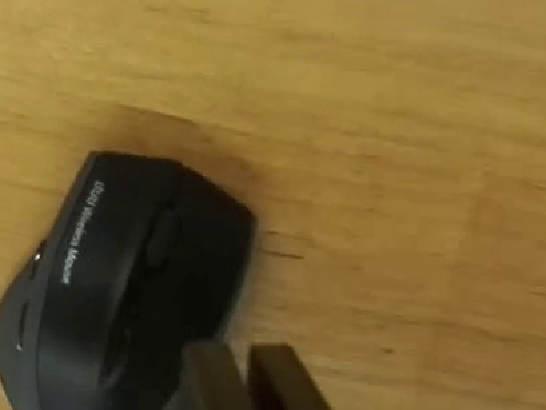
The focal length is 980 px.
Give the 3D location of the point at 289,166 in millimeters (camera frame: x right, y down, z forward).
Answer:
(4, -11, 294)

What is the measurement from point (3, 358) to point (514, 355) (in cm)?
15.7

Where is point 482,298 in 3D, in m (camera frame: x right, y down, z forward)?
(0.061, 0.029, 0.315)

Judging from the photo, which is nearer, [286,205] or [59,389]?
[59,389]

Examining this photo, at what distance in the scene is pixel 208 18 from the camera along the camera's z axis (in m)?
0.278

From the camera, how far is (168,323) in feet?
0.893

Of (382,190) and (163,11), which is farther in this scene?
(382,190)

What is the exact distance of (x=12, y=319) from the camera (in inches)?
10.93

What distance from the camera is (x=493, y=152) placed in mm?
301

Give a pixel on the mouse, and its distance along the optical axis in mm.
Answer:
[127,294], 265 mm

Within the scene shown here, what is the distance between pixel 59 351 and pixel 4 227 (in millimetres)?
46

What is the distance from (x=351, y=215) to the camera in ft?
0.990

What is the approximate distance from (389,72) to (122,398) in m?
0.117

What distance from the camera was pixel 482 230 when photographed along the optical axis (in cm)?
30.8

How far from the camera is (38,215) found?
0.288 meters

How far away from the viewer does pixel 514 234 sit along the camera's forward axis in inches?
12.21

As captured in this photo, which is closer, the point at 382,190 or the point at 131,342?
the point at 131,342

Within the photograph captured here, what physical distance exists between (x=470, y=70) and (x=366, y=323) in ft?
0.262
